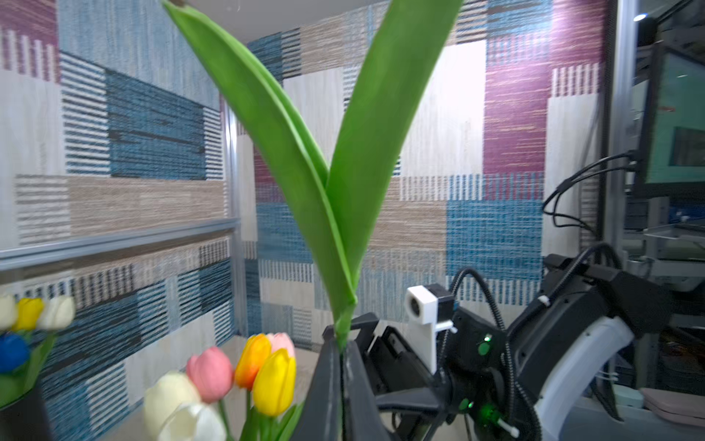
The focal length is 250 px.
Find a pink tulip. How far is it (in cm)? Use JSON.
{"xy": [209, 369], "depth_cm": 21.9}
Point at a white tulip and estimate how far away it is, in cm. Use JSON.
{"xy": [57, 316], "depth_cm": 35.5}
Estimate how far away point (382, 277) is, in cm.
73.2
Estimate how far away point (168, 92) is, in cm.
66.1
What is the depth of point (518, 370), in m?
0.325
